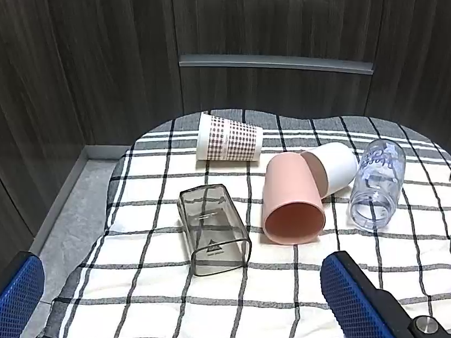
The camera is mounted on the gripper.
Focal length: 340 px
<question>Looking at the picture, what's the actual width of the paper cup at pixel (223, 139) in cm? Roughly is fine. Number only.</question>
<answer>6</answer>
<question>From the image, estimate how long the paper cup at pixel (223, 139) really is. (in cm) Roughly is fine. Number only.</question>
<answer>9</answer>
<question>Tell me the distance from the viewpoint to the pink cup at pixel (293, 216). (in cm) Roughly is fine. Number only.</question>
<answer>40</answer>
